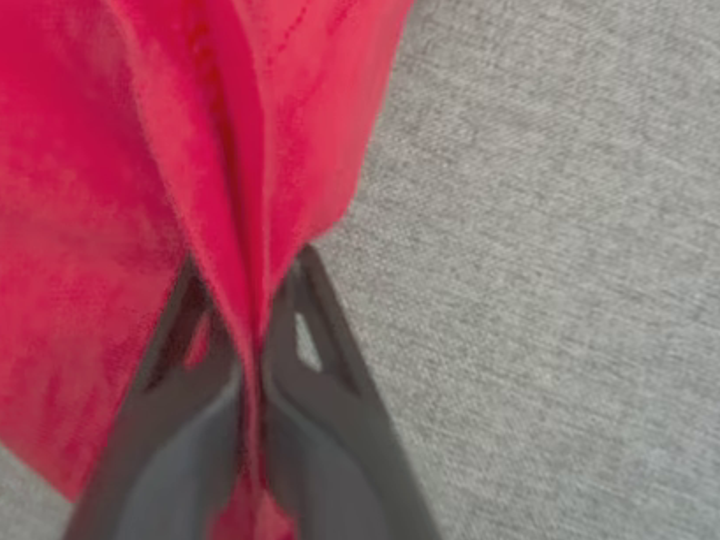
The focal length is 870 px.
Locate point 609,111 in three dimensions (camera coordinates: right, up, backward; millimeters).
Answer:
(47, 30, -171)

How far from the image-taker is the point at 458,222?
0.544ft

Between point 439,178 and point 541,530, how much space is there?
66 millimetres

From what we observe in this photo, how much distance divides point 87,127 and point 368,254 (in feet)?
0.186

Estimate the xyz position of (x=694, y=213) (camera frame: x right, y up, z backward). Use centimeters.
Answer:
(6.1, 1.1, -17.3)

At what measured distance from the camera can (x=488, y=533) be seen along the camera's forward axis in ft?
0.546

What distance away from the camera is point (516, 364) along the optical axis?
0.167 metres

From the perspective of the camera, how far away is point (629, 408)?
0.170 m

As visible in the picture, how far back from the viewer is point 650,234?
0.171m

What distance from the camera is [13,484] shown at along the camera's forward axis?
156 mm

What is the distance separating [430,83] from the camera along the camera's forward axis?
16.6 centimetres

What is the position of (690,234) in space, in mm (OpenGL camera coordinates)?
(61, 7, -173)

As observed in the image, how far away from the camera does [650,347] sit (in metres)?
0.171

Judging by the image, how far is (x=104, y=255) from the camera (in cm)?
14.8
